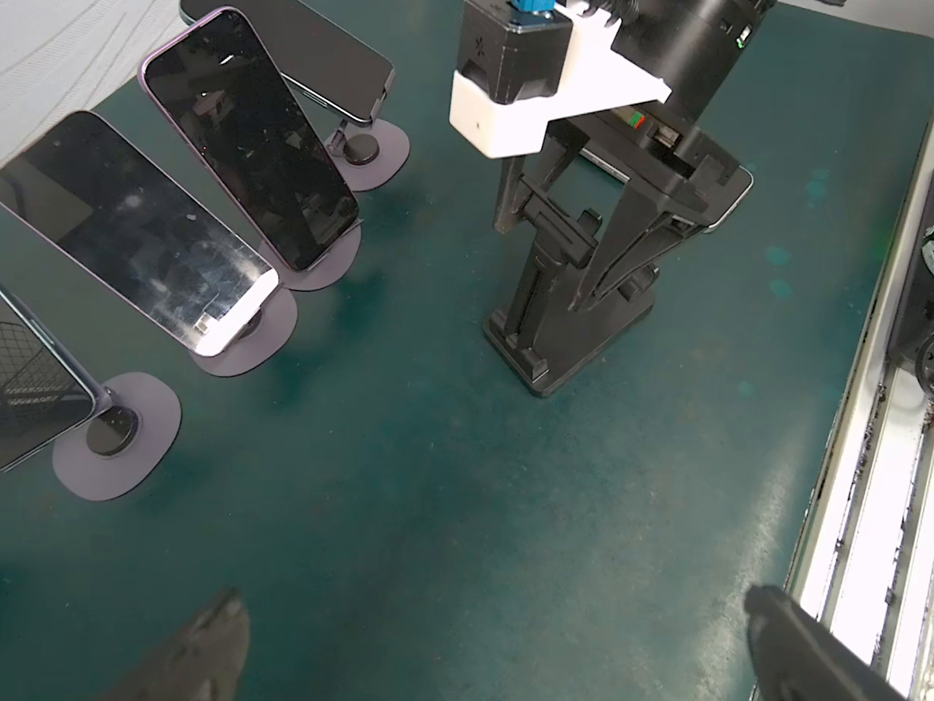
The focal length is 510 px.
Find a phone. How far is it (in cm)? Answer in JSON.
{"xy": [211, 78], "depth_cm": 29.3}
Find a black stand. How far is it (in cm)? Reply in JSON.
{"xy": [582, 297], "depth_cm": 27.4}
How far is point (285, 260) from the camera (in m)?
0.35
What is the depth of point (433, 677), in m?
0.28
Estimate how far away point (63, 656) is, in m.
0.30
